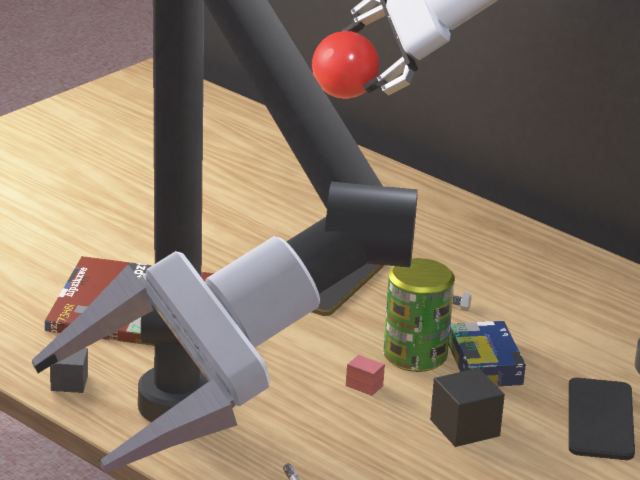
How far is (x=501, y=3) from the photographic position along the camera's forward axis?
2.586m

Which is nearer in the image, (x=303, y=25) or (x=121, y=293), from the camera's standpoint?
(x=121, y=293)

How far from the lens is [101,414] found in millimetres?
2179

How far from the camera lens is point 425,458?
7.008 ft

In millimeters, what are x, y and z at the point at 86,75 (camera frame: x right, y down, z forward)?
(-536, -378, 4650)

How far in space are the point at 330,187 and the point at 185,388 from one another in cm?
60.6

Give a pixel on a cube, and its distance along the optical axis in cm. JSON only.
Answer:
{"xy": [467, 407], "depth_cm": 213.6}

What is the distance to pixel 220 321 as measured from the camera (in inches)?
61.54

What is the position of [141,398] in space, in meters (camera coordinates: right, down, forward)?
(-0.191, 0.169, 2.164)

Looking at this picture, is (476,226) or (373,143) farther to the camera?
(373,143)

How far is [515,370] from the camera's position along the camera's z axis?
2257mm

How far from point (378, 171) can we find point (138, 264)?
42.4cm

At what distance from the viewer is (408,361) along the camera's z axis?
2274 mm

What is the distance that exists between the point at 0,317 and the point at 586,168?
0.772m

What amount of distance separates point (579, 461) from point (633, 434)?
0.252ft

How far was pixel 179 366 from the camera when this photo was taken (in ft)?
7.023

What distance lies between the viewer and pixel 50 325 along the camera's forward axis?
2.316 metres

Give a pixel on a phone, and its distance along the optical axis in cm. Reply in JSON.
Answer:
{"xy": [600, 419], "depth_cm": 220.2}
